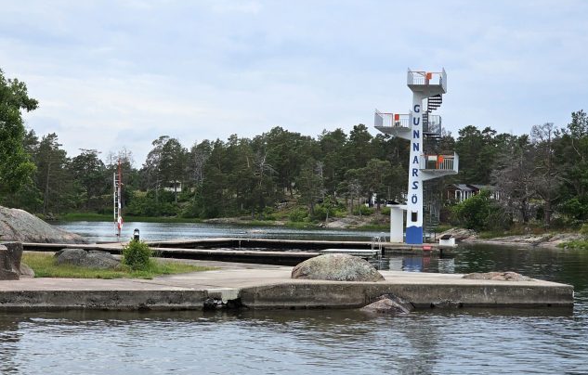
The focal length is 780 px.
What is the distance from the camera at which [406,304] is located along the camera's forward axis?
71.1 ft

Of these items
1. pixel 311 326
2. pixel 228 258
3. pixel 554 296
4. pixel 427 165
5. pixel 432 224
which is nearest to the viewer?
pixel 311 326

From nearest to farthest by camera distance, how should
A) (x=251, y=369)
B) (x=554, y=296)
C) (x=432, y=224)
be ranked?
(x=251, y=369), (x=554, y=296), (x=432, y=224)

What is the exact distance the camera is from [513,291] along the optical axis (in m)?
22.7

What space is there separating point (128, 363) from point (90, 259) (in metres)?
11.2

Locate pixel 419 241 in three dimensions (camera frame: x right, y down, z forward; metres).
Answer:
(8.55, 3.71, 53.55)

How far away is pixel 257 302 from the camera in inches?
822

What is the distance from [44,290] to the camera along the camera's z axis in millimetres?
19142

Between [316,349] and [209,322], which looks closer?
[316,349]

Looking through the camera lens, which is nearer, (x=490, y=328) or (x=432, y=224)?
(x=490, y=328)

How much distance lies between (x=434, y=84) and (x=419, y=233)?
10215 millimetres

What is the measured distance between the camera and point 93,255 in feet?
81.8

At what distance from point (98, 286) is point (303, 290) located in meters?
5.40

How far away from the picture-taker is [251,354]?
15.2m

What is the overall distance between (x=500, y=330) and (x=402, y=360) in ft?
15.5

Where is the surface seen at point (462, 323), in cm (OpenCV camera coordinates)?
(420, 340, 1963)

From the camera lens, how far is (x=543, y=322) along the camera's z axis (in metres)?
20.2

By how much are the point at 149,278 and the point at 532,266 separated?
26.4 meters

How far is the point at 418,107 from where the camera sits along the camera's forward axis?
53100 millimetres

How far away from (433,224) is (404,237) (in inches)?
110

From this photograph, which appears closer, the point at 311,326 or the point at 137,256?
the point at 311,326

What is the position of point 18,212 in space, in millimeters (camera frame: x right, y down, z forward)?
(-17507, 1562, 49665)

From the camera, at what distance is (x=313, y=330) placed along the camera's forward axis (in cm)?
1784
